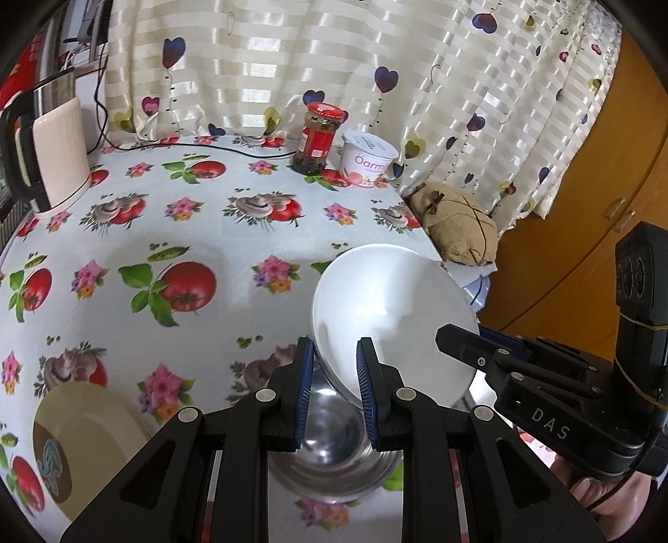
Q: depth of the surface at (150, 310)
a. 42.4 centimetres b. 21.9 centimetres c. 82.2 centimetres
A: b. 21.9 centimetres
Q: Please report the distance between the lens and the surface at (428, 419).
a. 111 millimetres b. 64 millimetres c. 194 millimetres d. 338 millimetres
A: b. 64 millimetres
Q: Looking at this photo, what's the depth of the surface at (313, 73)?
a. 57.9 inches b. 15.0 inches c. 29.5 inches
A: b. 15.0 inches
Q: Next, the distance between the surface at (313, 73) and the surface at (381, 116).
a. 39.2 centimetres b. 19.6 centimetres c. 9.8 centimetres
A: b. 19.6 centimetres
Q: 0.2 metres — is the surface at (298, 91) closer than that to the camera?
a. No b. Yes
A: a. No
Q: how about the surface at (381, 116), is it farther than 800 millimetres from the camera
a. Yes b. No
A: b. No
